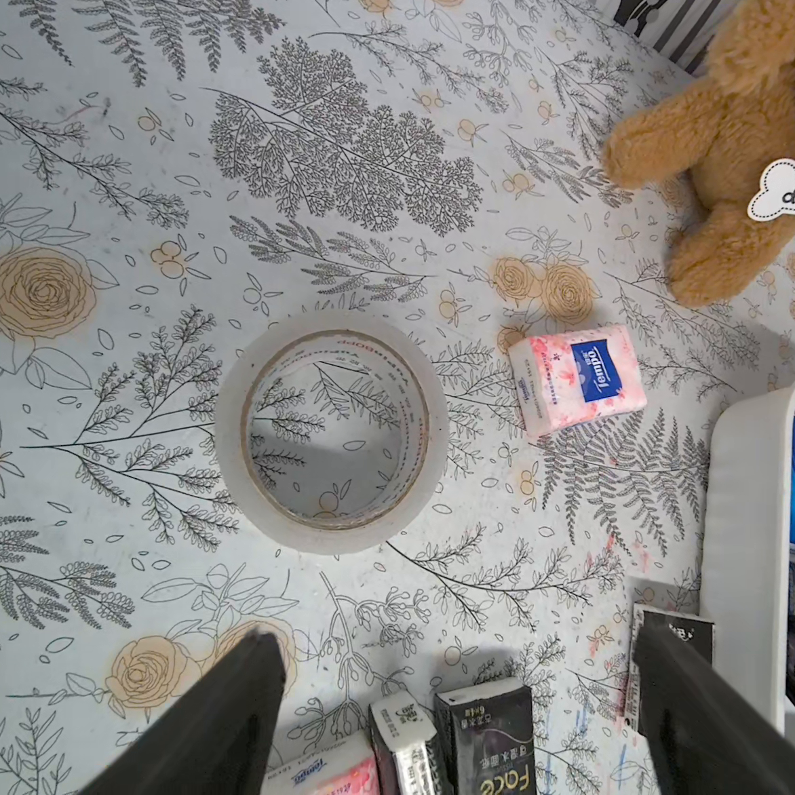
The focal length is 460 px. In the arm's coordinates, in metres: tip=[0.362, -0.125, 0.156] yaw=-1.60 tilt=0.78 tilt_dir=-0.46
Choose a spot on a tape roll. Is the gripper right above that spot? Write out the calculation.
Tape roll: pixel (330, 406)
Spot straight below the gripper: (338, 564)
Gap right in the picture: about -0.008 m
Gap up in the picture: about 0.074 m
Picture right, in the arm's axes = (cos(yaw), sin(yaw)) = (cos(-1.60), sin(-1.60)) = (-0.029, -1.000)
Picture up, in the arm's axes = (-sin(yaw), cos(yaw)) = (1.000, -0.029)
Move = gap right * picture right + gap up * picture up = -0.008 * (-0.029, -1.000) + 0.074 * (1.000, -0.029) = (0.074, 0.006) m
Goal = tip + move = (0.362, -0.125) + (0.074, 0.006) = (0.436, -0.119) m
Length of the move = sqrt(0.074^2 + 0.006^2) = 0.074 m
Lined up (within 0.02 m)? 0.074 >= 0.02, so no
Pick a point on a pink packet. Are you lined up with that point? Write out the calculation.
Pink packet: pixel (574, 369)
Spot straight below the gripper: (338, 564)
Gap right in the picture: about 0.123 m
Gap up in the picture: about 0.097 m
Picture right, in the arm's axes = (cos(yaw), sin(yaw)) = (cos(-1.60), sin(-1.60)) = (-0.029, -1.000)
Picture up, in the arm's axes = (-sin(yaw), cos(yaw)) = (1.000, -0.029)
Move = gap right * picture right + gap up * picture up = 0.123 * (-0.029, -1.000) + 0.097 * (1.000, -0.029) = (0.093, -0.126) m
Goal = tip + move = (0.362, -0.125) + (0.093, -0.126) = (0.455, -0.251) m
Length of the move = sqrt(0.093^2 + (-0.126)^2) = 0.157 m
Lined up (within 0.02 m)? 0.157 >= 0.02, so no
